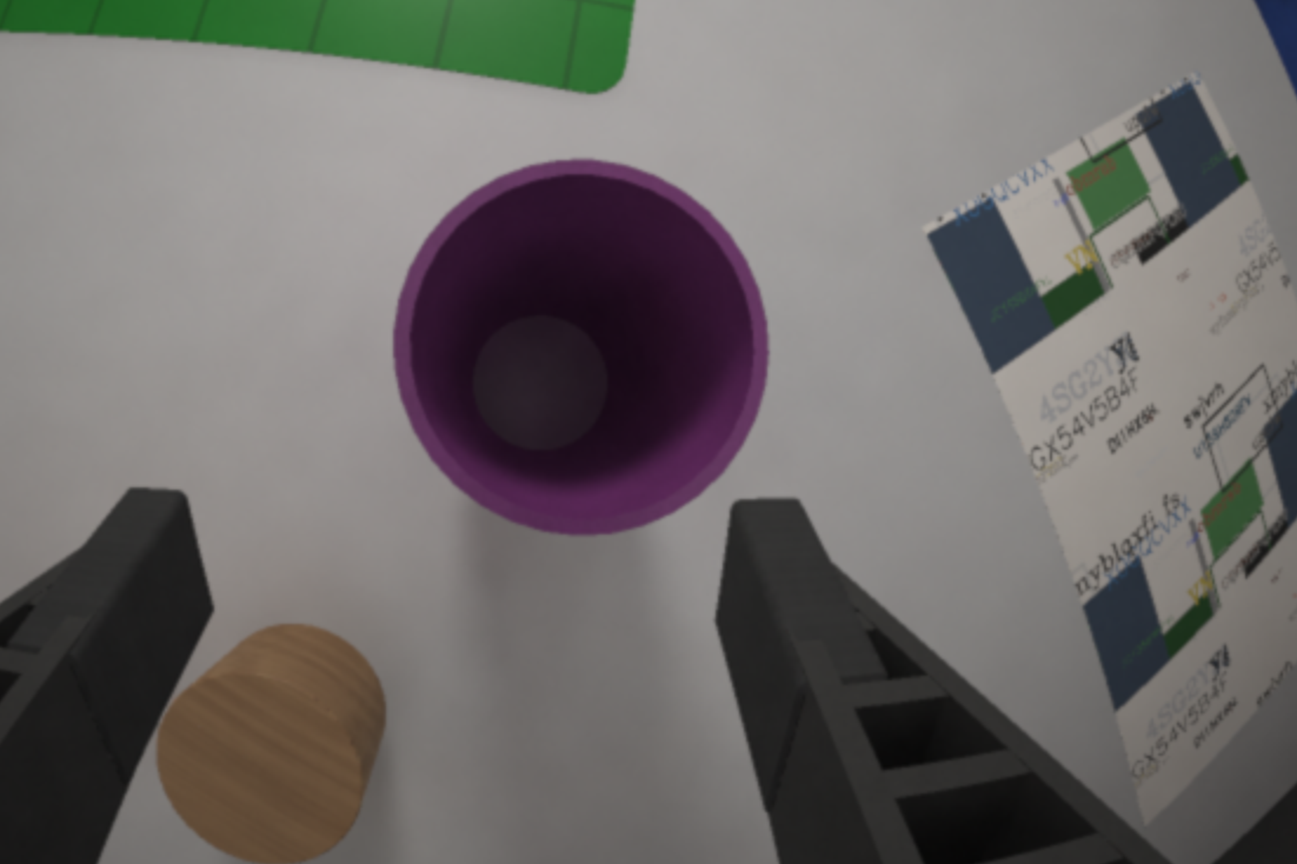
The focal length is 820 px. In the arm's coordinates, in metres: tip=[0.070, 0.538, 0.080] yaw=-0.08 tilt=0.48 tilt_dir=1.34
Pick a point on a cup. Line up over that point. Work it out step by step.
Cup: pixel (580, 347)
Where the gripper would land: (470, 483)
Offset right in the picture ≈ 0.034 m
Offset up in the picture ≈ 0.043 m
Picture right, in the arm's axes = (cos(yaw), sin(yaw)) = (cos(-0.08), sin(-0.08)) = (0.997, -0.080)
Picture up, in the arm's axes = (-sin(yaw), cos(yaw)) = (0.080, 0.997)
Move = offset right · picture right + offset up · picture up = 0.034 · (0.997, -0.080) + 0.043 · (0.080, 0.997) = (0.037, 0.040) m
Goal = tip + move = (0.070, 0.538) + (0.037, 0.040) = (0.107, 0.578) m
Distance to move = √(0.037² + 0.040²) = 0.054 m
Lined up before moving (within 0.02 m)? 0.054 ≥ 0.02, so no
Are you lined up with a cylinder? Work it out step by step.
Cylinder: pixel (274, 745)
Where the gripper would land: (470, 483)
Offset right in the picture ≈ -0.051 m
Offset up in the picture ≈ -0.066 m
Picture right, in the arm's axes = (cos(yaw), sin(yaw)) = (cos(-0.08), sin(-0.08)) = (0.997, -0.080)
Picture up, in the arm's axes = (-sin(yaw), cos(yaw)) = (0.080, 0.997)
Move = offset right · picture right + offset up · picture up = -0.051 · (0.997, -0.080) + (-0.066) · (0.080, 0.997) = (-0.056, -0.062) m
Goal = tip + move = (0.070, 0.538) + (-0.056, -0.062) = (0.014, 0.476) m
Distance to move = √((-0.056)² + (-0.062)²) = 0.084 m
Lined up (within 0.02 m)? 0.084 ≥ 0.02, so no
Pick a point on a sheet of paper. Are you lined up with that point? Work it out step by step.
Sheet of paper: pixel (1164, 417)
Where the gripper would land: (470, 483)
Offset right in the picture ≈ 0.286 m
Offset up in the picture ≈ 0.016 m
Picture right, in the arm's axes = (cos(yaw), sin(yaw)) = (cos(-0.08), sin(-0.08)) = (0.997, -0.080)
Picture up, in the arm's axes = (-sin(yaw), cos(yaw)) = (0.080, 0.997)
Move = offset right · picture right + offset up · picture up = 0.286 · (0.997, -0.080) + 0.016 · (0.080, 0.997) = (0.286, -0.007) m
Goal = tip + move = (0.070, 0.538) + (0.286, -0.007) = (0.356, 0.531) m
Distance to move = √(0.286² + (-0.007)²) = 0.286 m
Lined up (within 0.02 m)? 0.286 ≥ 0.02, so no
